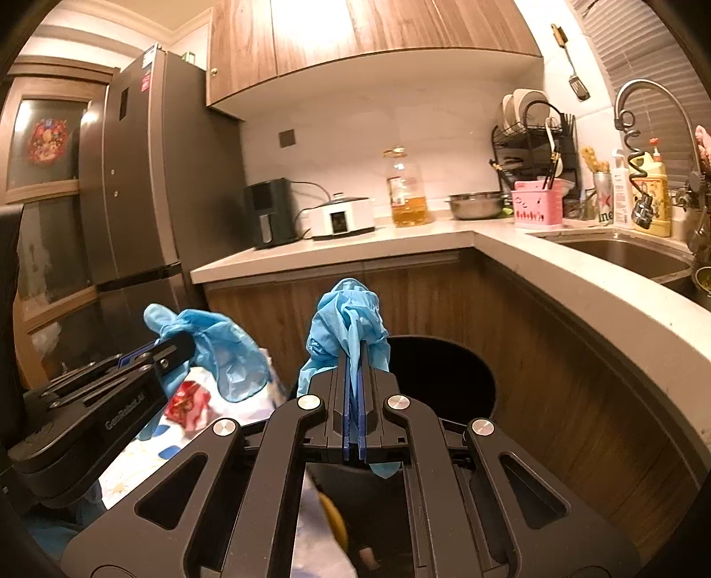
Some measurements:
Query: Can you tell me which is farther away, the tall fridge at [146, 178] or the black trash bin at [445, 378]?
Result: tall fridge
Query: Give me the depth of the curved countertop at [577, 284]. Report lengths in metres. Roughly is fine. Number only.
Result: 0.23
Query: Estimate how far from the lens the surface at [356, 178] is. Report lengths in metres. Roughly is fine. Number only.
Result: 1.26
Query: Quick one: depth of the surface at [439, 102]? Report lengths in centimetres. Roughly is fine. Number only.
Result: 109
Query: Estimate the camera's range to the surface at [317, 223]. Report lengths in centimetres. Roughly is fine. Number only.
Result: 105
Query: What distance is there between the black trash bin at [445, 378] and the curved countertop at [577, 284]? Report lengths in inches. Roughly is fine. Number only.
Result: 8
